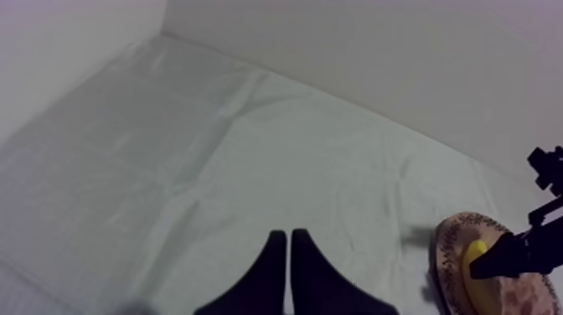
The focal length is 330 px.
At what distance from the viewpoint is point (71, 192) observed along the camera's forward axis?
310mm

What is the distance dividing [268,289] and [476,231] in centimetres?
49.1

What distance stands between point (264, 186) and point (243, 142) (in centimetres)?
8.7

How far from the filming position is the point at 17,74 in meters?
0.311

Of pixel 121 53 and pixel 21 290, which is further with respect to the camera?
pixel 121 53

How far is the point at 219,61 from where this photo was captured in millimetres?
625

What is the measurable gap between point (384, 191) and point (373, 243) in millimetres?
112

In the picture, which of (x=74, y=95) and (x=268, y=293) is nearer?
(x=268, y=293)

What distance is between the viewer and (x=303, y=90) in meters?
0.636

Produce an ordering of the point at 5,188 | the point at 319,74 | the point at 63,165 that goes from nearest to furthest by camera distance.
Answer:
the point at 5,188 < the point at 63,165 < the point at 319,74

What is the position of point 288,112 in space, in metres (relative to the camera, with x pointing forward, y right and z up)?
(0.559, 0.012, 0.082)

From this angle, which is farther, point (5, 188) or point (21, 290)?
point (5, 188)

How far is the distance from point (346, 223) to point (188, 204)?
19.5 cm

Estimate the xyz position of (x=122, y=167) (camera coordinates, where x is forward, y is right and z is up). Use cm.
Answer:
(36.3, -19.4, -0.9)

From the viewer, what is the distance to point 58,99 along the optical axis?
16.20 inches

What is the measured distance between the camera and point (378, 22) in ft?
1.900

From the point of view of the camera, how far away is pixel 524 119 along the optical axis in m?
0.621

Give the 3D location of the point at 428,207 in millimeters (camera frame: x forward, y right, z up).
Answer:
(478, 236, -76)

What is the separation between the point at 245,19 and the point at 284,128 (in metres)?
0.269

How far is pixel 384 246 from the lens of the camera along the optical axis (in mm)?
387

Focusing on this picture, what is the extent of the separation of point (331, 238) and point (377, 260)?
2.49 inches

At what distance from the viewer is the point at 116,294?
245 mm

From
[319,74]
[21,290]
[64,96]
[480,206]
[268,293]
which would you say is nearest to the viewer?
[268,293]
